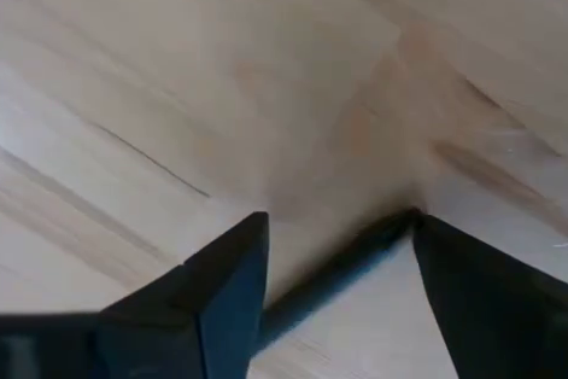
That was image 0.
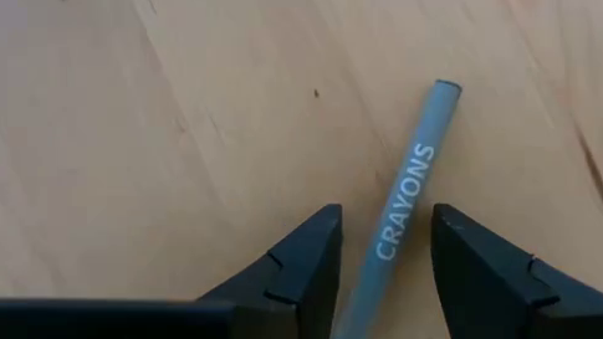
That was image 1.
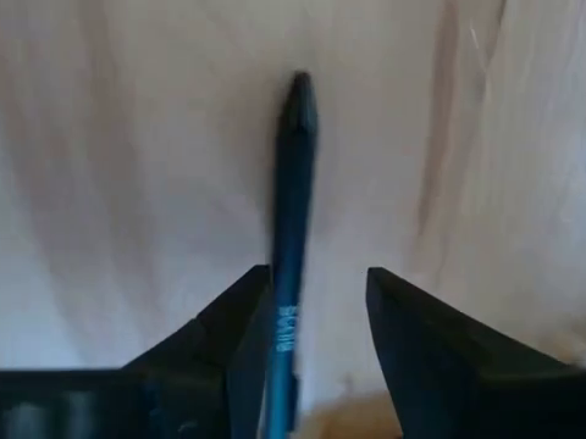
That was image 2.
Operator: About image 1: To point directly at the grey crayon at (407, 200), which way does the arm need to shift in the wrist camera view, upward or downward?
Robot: Up.
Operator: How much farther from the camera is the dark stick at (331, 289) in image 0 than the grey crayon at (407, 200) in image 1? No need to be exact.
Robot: 0.02 m.
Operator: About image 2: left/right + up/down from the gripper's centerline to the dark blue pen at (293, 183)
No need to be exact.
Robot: 0.01 m to the left, 0.03 m up.
